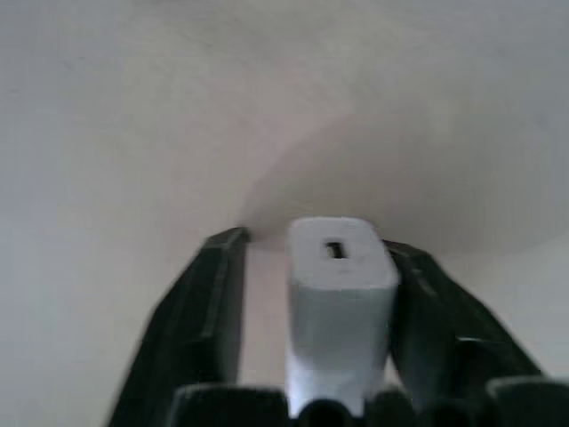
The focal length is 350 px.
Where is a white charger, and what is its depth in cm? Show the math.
Pixel: (342, 286)
Edges: (288, 315), (391, 316)
Span in pixels = √((391 - 288)² + (316 - 315)²) = 103 px
Physical span ≈ 2.3 cm
Distance = focal length × physical span / span in pixels = 350 × 2.3 / 103 = 7.8 cm
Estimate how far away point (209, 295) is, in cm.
6.9
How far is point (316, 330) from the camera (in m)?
0.079
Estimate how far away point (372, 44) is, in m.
0.087
